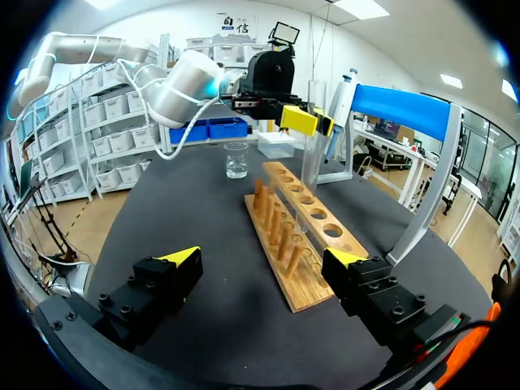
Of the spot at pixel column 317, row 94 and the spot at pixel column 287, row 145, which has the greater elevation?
The spot at pixel column 317, row 94
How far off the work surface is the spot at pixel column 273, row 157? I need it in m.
0.000 meters
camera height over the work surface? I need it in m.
0.204 meters
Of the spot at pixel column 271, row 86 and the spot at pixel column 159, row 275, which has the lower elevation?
The spot at pixel column 159, row 275
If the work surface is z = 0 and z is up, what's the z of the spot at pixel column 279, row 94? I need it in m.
0.211 meters
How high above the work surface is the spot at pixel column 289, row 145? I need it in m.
0.044 meters
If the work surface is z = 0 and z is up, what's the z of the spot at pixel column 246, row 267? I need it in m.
0.000 meters
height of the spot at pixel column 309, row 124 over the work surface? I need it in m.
0.180 meters
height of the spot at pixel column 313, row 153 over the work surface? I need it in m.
0.149 meters
